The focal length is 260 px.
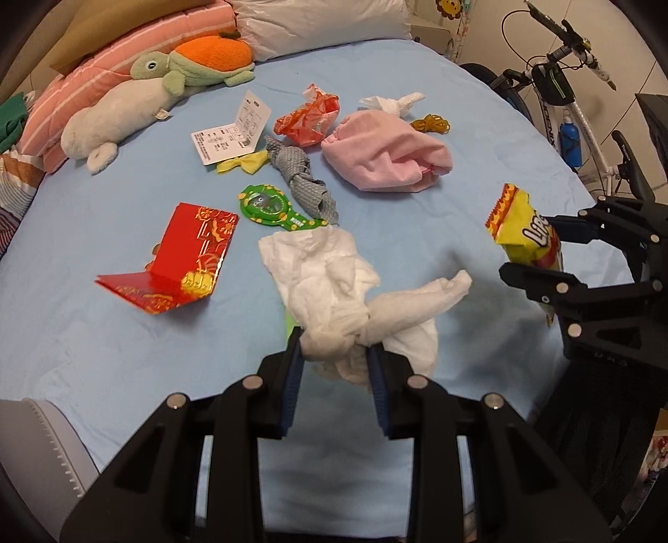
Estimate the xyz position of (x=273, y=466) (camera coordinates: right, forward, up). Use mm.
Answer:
(-54, 168, -167)

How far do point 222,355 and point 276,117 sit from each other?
318 millimetres

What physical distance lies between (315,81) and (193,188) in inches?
11.32

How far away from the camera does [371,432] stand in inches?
7.29

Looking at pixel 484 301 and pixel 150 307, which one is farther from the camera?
pixel 484 301

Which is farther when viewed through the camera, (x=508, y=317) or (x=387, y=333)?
(x=508, y=317)

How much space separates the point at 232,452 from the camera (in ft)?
0.15

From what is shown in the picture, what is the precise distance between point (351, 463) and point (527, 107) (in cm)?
101.1

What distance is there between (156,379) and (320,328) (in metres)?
0.20

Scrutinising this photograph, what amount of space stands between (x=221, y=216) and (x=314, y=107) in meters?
0.16

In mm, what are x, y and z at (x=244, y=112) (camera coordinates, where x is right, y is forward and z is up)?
(-129, 294, 223)

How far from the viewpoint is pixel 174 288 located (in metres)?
0.20

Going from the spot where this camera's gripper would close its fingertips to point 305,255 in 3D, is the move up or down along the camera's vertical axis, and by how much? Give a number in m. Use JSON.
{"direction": "up", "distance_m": 0.042}

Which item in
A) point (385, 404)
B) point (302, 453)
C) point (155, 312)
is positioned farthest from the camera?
point (302, 453)

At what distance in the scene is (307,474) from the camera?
168 mm

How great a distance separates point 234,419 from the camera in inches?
2.26

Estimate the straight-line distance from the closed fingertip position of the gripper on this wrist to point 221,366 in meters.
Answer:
0.13

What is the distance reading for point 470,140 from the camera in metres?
0.32

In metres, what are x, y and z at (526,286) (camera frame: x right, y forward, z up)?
(0.109, 0.117, -0.009)

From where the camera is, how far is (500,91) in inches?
22.88

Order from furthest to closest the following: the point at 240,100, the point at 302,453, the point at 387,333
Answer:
the point at 240,100 > the point at 302,453 > the point at 387,333

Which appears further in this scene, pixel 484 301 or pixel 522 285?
pixel 484 301

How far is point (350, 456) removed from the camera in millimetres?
176

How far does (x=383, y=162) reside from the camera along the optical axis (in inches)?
9.13

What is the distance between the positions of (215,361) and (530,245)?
249mm

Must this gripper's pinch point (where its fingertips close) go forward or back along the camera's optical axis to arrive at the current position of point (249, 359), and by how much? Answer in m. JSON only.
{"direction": "forward", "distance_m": 0.072}

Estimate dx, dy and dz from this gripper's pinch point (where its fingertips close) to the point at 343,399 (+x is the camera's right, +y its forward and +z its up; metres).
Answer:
(0.007, 0.065, -0.072)
